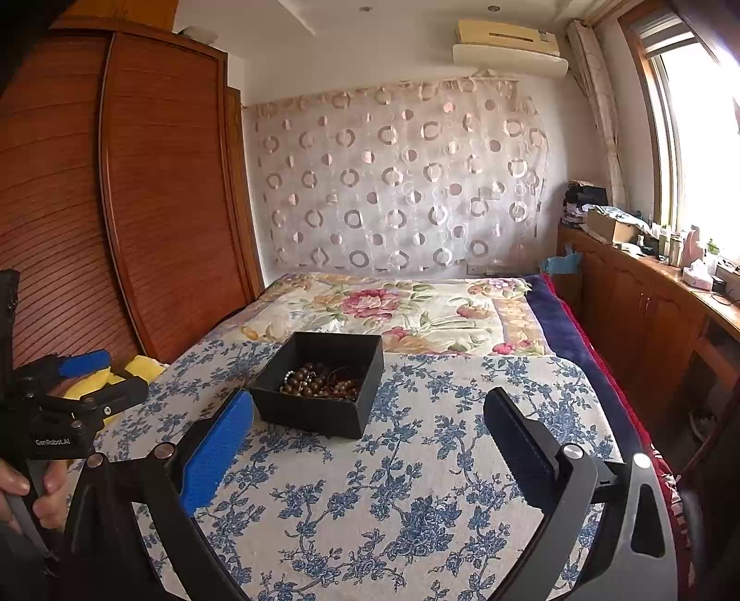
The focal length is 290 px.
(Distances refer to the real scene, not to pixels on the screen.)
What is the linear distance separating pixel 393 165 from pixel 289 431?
1998 mm

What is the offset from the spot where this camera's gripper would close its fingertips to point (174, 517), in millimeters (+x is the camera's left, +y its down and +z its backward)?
(45, 10, 89)

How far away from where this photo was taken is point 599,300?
127.0cm

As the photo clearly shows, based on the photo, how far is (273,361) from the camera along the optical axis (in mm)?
340

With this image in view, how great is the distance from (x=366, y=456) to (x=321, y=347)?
0.171m

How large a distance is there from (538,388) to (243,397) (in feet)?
1.141

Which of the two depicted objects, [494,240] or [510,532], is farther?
[494,240]

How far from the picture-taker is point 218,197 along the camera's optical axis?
1150 millimetres

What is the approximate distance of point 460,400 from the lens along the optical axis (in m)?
0.319

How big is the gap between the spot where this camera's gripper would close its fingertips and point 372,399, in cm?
20.1

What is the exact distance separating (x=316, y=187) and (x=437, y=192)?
922mm

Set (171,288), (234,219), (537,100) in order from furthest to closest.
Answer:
1. (537,100)
2. (234,219)
3. (171,288)

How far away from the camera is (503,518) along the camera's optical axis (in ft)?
0.576

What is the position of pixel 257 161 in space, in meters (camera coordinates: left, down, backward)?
(0.925, -1.259, -2.013)

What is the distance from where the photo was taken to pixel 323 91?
169.2cm

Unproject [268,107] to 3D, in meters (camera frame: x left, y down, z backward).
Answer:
(0.829, -1.684, -1.795)

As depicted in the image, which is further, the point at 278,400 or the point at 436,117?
the point at 436,117

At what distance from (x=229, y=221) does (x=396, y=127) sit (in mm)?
1342

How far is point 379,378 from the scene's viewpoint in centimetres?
35.3

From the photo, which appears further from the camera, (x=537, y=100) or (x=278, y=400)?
(x=537, y=100)

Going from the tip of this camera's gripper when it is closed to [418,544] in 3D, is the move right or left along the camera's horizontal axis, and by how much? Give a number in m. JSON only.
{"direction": "right", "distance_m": 0.039}

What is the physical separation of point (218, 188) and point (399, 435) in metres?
1.356

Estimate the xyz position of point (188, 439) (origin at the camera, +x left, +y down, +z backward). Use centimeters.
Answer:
(5.5, 3.9, -6.8)

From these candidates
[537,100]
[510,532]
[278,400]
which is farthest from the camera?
[537,100]

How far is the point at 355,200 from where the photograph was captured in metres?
2.041

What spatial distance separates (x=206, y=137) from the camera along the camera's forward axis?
98.1cm

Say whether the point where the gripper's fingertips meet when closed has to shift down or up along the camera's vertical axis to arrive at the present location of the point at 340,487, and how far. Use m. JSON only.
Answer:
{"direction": "down", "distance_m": 0.128}
